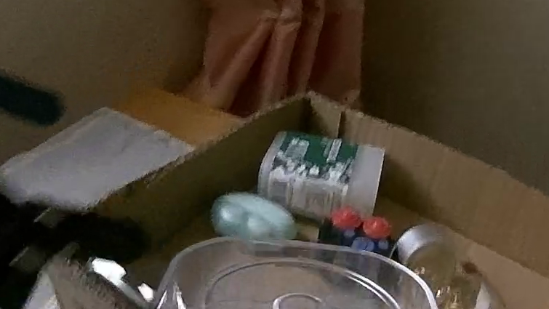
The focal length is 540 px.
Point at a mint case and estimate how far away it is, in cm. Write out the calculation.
Position in the image: (254, 215)
Edges: (210, 214), (295, 219)
Apparent size = sqrt((295 - 210)^2 + (219 - 214)^2) = 85 px
Actual size ≈ 5.8 cm
Depth = focal length * actual size / apparent size = 540 * 5.8 / 85 = 36.8 cm
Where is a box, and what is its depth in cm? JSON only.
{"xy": [456, 170], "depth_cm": 37.9}
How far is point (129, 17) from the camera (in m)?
0.712
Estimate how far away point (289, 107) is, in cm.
41.5
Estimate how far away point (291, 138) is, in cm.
40.0
